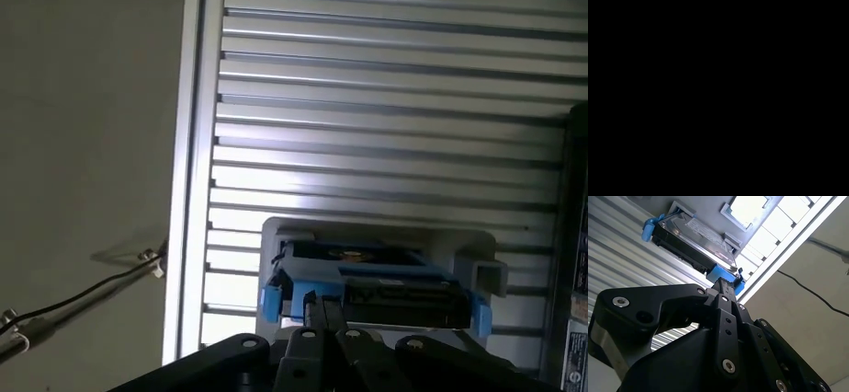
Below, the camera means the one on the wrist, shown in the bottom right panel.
Relative to the camera, the disk located at (694, 235) sits at a depth of 179 mm.
Of the spot at (838, 293) and the spot at (754, 211), the one with the larger depth is the spot at (838, 293).
The camera is separated from the spot at (630, 283) by 352 mm.
The spot at (719, 339) appears at a camera distance of 75 mm.
Behind the spot at (679, 205), at a greater camera distance, sits the spot at (737, 262), by 97 mm.
The estimated depth of the spot at (613, 208) from the camera is 277 mm.
The real-world distance between the spot at (630, 283) and the spot at (737, 262) is approximately 237 mm.
